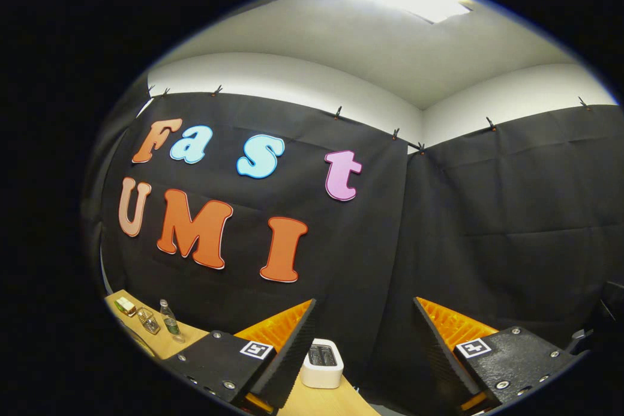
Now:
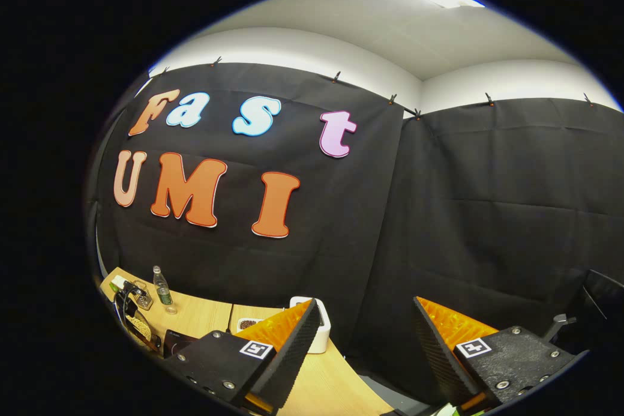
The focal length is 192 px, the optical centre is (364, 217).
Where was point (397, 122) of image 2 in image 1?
[402, 159]
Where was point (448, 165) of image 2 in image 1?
[456, 200]
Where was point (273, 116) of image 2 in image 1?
[277, 157]
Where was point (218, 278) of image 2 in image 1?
[226, 318]
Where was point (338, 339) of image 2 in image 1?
[351, 374]
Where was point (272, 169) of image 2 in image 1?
[278, 214]
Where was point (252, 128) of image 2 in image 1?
[256, 170]
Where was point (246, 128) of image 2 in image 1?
[251, 170]
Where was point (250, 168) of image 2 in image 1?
[256, 212]
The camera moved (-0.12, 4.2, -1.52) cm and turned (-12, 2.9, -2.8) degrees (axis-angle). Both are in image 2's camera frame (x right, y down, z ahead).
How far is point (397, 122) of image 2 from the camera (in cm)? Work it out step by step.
In image 1: (402, 159)
Lens distortion: too large to triangulate
Depth by eye ≈ 113.2 cm
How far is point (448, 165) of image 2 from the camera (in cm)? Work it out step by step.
In image 1: (456, 200)
Lens distortion: too large to triangulate
Depth by eye ≈ 85.0 cm
